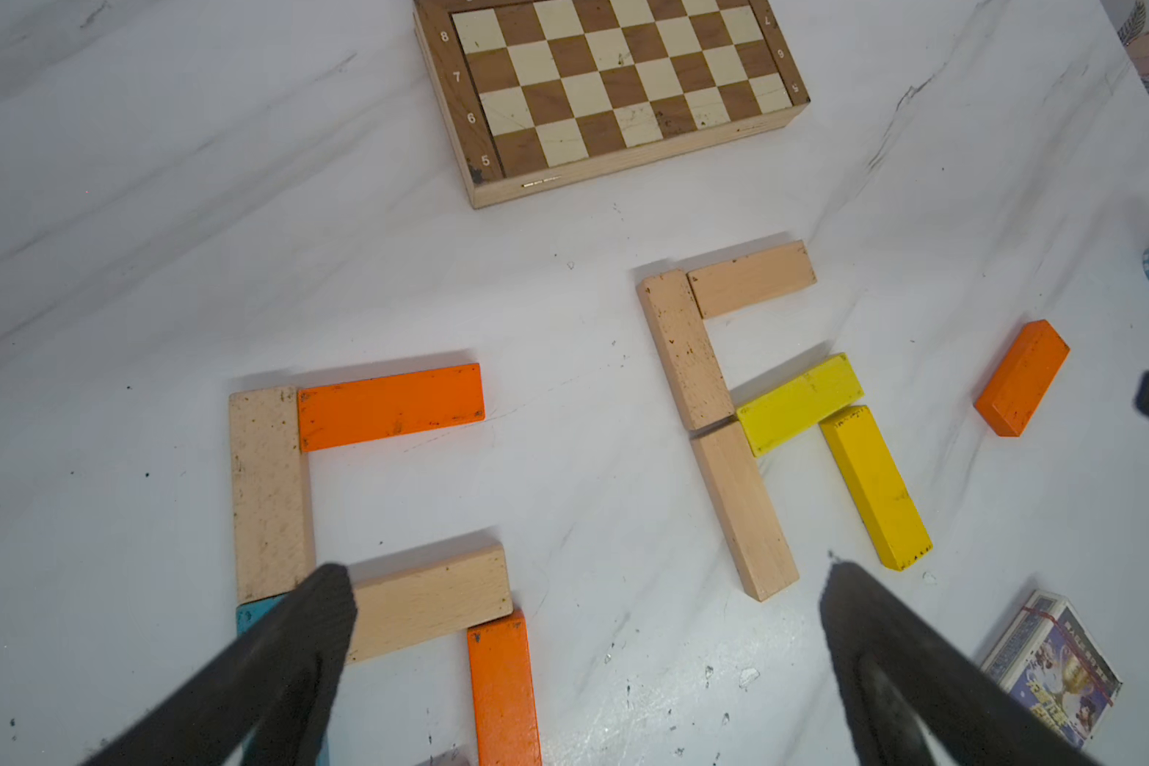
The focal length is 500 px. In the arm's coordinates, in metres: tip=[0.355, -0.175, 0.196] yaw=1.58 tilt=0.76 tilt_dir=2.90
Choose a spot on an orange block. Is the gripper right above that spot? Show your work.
Orange block: at (354, 412)
Going straight down, the gripper lands at: (514, 505)
Error right in the picture ≈ -0.083 m
Error up in the picture ≈ 0.045 m
Picture right, in the arm's axes = (cos(yaw), sin(yaw)) = (cos(1.58), sin(1.58)) = (-0.009, 1.000)
Picture up, in the arm's axes = (-sin(yaw), cos(yaw)) = (-1.000, -0.009)
Move = error right × picture right + error up × picture up = -0.083 × (-0.009, 1.000) + 0.045 × (-1.000, -0.009) = (-0.044, -0.083) m
Goal = tip + move = (0.355, -0.175) + (-0.044, -0.083) = (0.311, -0.258) m
Length of the move = √((-0.044)² + (-0.083)²) = 0.094 m
Lined up (within 0.02 m)? 0.094 ≥ 0.02, so no
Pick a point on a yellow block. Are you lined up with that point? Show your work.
Yellow block: at (898, 532)
Going straight down, the gripper lands at: (514, 505)
Error right in the picture ≈ 0.235 m
Error up in the picture ≈ -0.020 m
Picture right, in the arm's axes = (cos(yaw), sin(yaw)) = (cos(1.58), sin(1.58)) = (-0.009, 1.000)
Picture up, in the arm's axes = (-sin(yaw), cos(yaw)) = (-1.000, -0.009)
Move = error right × picture right + error up × picture up = 0.235 × (-0.009, 1.000) + (-0.020) × (-1.000, -0.009) = (0.018, 0.235) m
Goal = tip + move = (0.355, -0.175) + (0.018, 0.235) = (0.373, 0.060) m
Length of the move = √(0.018² + 0.235²) = 0.236 m
Lined up (within 0.02 m)? 0.236 ≥ 0.02, so no
